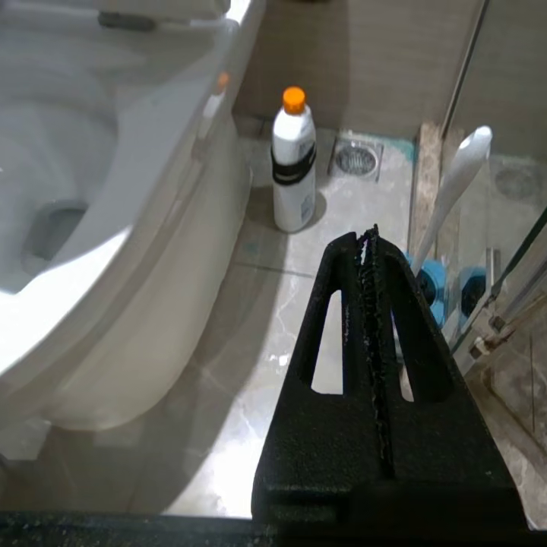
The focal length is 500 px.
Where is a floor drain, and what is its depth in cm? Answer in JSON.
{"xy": [357, 154], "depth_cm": 94.0}
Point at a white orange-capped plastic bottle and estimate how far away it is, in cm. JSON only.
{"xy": [292, 134], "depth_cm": 66.1}
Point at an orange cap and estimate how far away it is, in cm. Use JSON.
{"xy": [292, 99], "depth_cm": 63.9}
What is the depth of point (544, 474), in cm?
62.2
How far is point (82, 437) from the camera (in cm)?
65.2
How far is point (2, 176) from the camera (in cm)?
57.8
